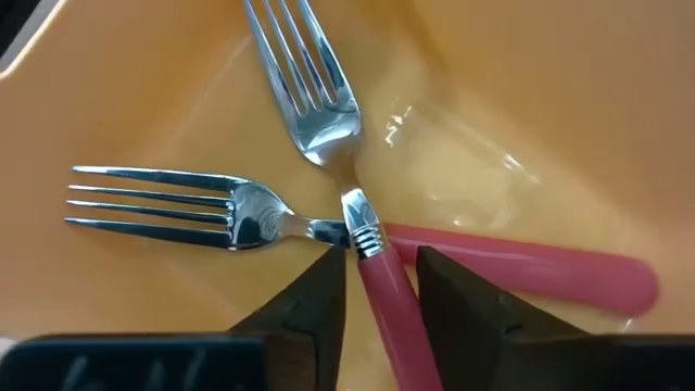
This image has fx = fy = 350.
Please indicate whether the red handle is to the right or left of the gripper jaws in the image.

Right

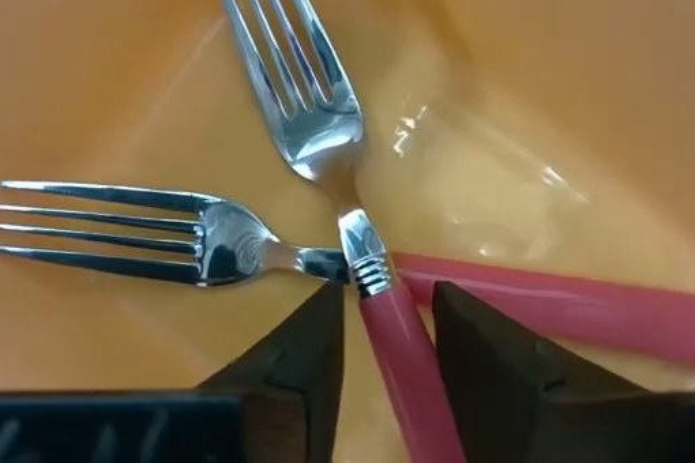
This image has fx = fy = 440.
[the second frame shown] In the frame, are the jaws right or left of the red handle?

Left

